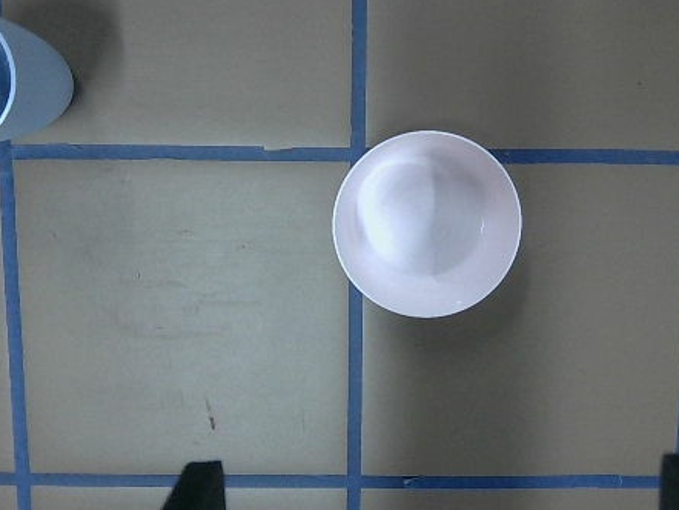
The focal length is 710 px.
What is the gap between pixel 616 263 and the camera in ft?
1.608

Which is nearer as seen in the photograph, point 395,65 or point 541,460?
point 395,65

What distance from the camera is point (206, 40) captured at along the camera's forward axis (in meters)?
0.476

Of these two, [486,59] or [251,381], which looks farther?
[251,381]

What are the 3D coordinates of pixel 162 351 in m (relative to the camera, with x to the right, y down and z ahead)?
(-0.126, 0.068, 0.519)

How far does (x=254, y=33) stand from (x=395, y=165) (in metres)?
0.129

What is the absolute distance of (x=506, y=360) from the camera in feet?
1.667

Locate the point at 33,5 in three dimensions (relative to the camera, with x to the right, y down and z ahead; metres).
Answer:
(-0.203, -0.166, 0.478)

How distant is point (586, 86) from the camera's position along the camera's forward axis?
1.536ft

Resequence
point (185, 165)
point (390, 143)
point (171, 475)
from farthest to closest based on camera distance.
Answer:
point (171, 475)
point (185, 165)
point (390, 143)

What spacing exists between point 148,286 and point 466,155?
0.783 ft

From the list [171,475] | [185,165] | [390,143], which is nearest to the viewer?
[390,143]

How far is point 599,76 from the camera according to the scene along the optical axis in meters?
0.466

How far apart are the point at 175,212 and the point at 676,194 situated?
34.7 centimetres

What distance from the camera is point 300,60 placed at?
18.70 inches

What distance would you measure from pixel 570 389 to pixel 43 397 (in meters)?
0.378

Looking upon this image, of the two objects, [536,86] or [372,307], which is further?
[372,307]

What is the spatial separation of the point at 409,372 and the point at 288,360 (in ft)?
0.286

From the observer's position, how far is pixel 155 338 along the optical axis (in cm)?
51.8

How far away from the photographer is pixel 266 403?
20.59 inches

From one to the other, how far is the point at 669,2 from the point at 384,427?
35.4 centimetres

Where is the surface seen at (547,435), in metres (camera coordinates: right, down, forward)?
(0.151, 0.131, 0.517)

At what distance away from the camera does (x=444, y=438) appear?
0.522 m
